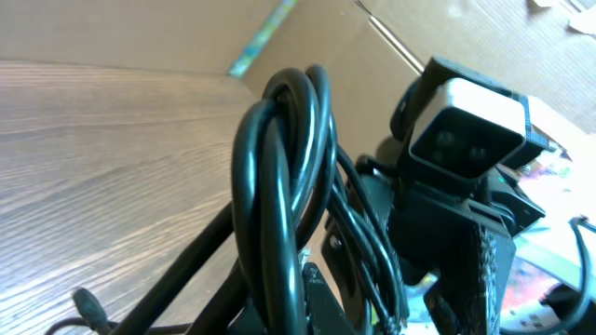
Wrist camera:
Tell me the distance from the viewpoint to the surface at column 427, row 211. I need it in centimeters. Along the camera's viewing axis, the surface at column 427, row 211 is 18.1 cm out.
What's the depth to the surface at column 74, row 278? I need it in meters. The surface at column 74, row 278 lies at roughly 0.370 m from the camera.
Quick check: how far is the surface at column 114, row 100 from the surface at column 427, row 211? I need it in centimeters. As the crow flies, the surface at column 114, row 100 to the surface at column 427, row 211 is 63.6 cm.
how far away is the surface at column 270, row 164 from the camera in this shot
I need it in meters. Relative to the camera, the surface at column 270, row 164 sits at a depth of 0.065 m.
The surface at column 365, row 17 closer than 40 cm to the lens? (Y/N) N.
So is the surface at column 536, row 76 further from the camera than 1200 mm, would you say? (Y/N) N.
